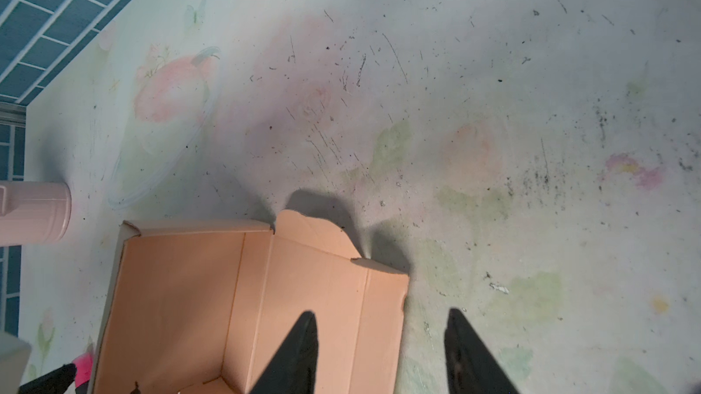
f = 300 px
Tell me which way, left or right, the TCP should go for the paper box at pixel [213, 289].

left

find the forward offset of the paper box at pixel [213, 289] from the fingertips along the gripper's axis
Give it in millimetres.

around 125mm

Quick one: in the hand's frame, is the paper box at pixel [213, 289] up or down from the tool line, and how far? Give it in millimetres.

134mm down

